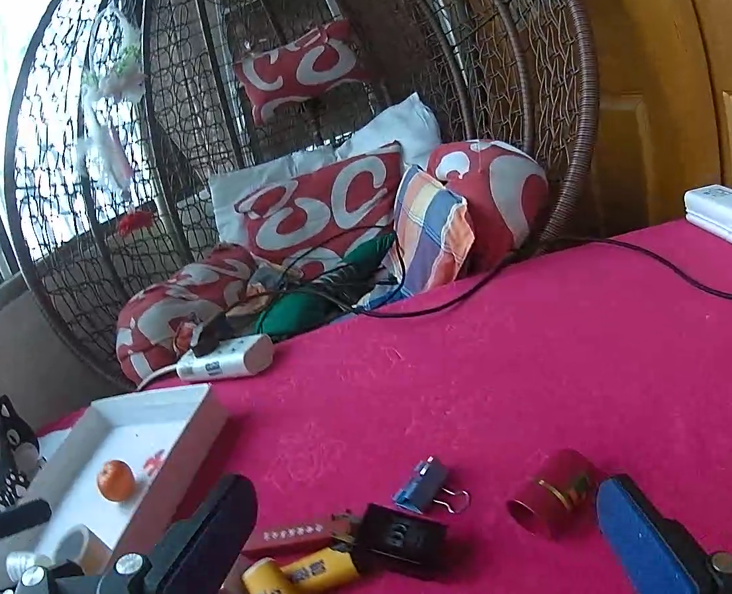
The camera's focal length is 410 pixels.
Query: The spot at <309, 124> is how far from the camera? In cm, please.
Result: Maybe 103 centimetres.
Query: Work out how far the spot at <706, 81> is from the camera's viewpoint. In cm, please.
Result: Its depth is about 32 centimetres.
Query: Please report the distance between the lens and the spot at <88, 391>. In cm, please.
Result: Looks like 75 centimetres.
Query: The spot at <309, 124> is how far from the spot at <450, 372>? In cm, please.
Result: approx 91 centimetres
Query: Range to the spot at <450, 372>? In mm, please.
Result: It's roughly 315 millimetres from the lens.
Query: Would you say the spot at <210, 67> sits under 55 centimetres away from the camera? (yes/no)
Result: No.
